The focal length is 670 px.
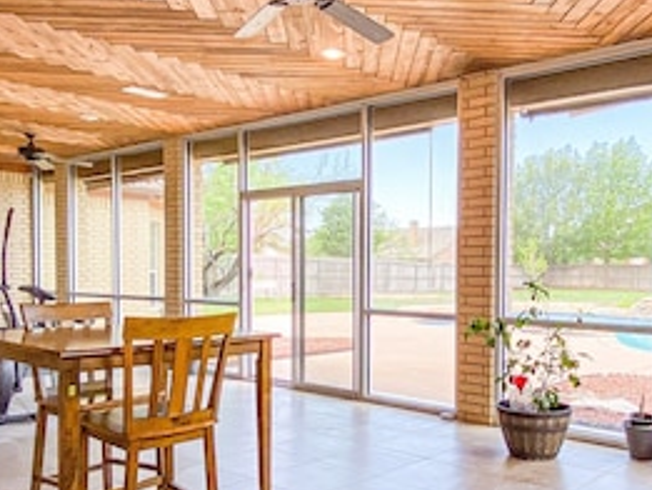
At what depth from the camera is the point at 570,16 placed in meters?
3.97

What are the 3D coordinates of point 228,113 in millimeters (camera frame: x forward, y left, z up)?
(6883, 889, 1265)

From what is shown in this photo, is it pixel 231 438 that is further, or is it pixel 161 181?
pixel 161 181

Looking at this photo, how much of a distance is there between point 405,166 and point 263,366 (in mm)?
3283

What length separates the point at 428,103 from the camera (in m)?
5.71

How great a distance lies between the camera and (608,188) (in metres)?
4.54

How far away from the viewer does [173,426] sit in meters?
2.74

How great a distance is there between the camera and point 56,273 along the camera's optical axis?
999cm

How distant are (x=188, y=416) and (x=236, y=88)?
3.74 m

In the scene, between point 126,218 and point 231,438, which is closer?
point 231,438

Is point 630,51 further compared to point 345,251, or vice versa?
point 345,251

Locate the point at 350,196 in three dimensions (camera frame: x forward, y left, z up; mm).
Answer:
(6309, -286, 436)

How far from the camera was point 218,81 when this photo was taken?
5749 mm

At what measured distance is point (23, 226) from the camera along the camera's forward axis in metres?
10.0

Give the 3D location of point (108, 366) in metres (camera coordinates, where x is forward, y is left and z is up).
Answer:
(2.60, 0.78, -0.46)

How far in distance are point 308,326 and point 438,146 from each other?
2.27 metres

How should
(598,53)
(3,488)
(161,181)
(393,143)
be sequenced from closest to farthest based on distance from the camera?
(3,488)
(598,53)
(393,143)
(161,181)

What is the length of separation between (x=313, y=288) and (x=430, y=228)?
151 centimetres

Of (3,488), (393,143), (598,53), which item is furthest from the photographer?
(393,143)

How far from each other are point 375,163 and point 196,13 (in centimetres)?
241

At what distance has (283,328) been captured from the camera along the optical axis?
22.9 feet

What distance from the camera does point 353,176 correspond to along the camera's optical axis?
6298 mm

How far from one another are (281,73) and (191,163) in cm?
280
